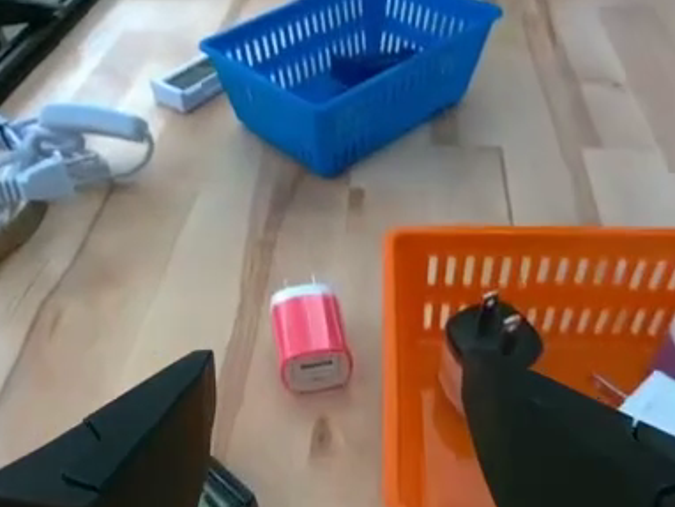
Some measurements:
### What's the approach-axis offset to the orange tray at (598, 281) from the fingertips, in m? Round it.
0.11 m

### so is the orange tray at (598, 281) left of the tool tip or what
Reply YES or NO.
NO

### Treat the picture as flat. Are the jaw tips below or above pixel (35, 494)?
above

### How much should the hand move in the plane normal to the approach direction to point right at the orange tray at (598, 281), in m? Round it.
right by 0.11 m / down by 0.02 m

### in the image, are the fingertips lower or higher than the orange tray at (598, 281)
lower

